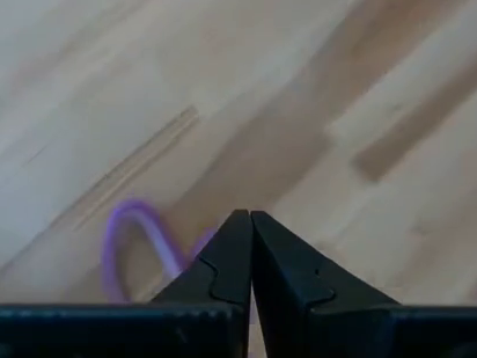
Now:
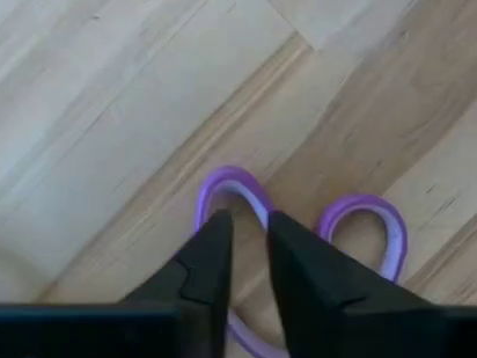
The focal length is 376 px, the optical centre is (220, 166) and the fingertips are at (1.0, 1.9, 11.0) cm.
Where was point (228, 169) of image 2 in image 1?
[134, 201]
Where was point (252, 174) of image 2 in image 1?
[153, 206]
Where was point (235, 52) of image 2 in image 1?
[148, 113]
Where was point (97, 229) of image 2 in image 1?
[27, 242]
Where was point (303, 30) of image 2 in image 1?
[200, 101]
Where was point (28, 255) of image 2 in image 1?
out of view
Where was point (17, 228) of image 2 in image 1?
out of view
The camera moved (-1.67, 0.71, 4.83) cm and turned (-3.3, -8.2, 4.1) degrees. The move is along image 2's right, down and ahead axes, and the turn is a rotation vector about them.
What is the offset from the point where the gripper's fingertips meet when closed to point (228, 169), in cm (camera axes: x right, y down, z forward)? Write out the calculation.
Match in image 1: (134, 201)
Lens distortion: small
Without the rotation = (134, 201) rotated by (3.3, 8.2, -4.1) degrees = (191, 183)
Disparity in x = 191 − 228 = -37 px
Pixels from centre = 191 − 220 = -29 px
Depth = (focal length × move right − pixels from centre × move ahead) ÷ disparity = (376 × (-1.67) − (-29) × 4.83) ÷ (-37) = (-627.92 − (-140.07)) ÷ (-37) = -487.85 ÷ (-37) = 13.2 cm
Right of the camera = (x − centre x) × depth ÷ focal length = (228 − 220) × 13.2 ÷ 376 = 0.3 cm
Down from the camera = (y − centre y) × depth ÷ focal length = (169 − 166) × 13.2 ÷ 376 = 0.1 cm
Offset = (right, down, depth) − fingertips = (0.3, 0.1, 13.2) − (1.0, 1.9, 11.0) = (-0.7, -1.8, 2.2) cm
If I closed now, would that point be between the fingertips? no
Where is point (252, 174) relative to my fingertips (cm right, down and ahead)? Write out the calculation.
Match in image 1: (153, 206)
Lens distortion: small
Without the rotation = (153, 206) rotated by (3.3, 8.2, -4.1) degrees = (210, 186)
Disparity in x = 210 − 252 = -42 px
Pixels from centre = 210 − 220 = -10 px
Depth = (focal length × move right − pixels from centre × move ahead) ÷ disparity = (376 × (-1.67) − (-10) × 4.83) ÷ (-42) = (-627.92 − (-48.3)) ÷ (-42) = -579.62 ÷ (-42) = 13.8 cm
Right of the camera = (x − centre x) × depth ÷ focal length = (252 − 220) × 13.8 ÷ 376 = 1.2 cm
Down from the camera = (y − centre y) × depth ÷ focal length = (174 − 166) × 13.8 ÷ 376 = 0.3 cm
Offset = (right, down, depth) − fingertips = (1.2, 0.3, 13.8) − (1.0, 1.9, 11.0) = (0.2, -1.6, 2.8) cm
If I closed now, would that point be between the fingertips? no
